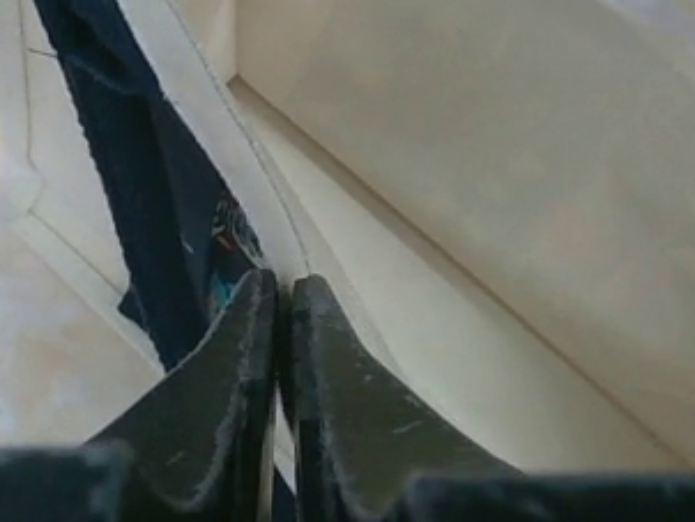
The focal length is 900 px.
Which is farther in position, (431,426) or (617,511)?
(431,426)

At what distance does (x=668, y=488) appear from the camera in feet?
0.116

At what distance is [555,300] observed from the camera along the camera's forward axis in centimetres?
36.9

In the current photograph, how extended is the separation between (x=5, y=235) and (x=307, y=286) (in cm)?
28.3

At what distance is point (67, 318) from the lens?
0.376m

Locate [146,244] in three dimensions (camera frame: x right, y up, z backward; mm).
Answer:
(-44, 4, -194)

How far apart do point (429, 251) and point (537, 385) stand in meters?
0.071

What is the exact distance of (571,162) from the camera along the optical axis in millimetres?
321

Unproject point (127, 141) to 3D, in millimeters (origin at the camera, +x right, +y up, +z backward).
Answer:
(-43, 23, -171)

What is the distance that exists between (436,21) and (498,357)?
0.489 feet

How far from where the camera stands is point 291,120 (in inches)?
15.50

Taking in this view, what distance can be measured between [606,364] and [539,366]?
27mm

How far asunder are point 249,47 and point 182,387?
29.2 centimetres

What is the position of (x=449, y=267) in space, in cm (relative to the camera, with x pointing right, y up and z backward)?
(4.3, -0.2, -39.3)

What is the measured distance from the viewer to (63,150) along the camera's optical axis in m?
0.311

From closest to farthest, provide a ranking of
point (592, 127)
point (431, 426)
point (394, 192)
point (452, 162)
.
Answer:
1. point (431, 426)
2. point (592, 127)
3. point (452, 162)
4. point (394, 192)

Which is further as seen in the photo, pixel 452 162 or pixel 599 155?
pixel 452 162

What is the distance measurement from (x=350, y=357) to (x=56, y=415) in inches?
11.32

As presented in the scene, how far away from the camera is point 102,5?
148 millimetres

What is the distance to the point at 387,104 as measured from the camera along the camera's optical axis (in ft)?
1.153

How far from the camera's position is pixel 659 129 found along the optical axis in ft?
0.943

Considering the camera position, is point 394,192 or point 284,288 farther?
point 394,192

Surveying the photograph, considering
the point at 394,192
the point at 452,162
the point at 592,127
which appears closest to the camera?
the point at 592,127
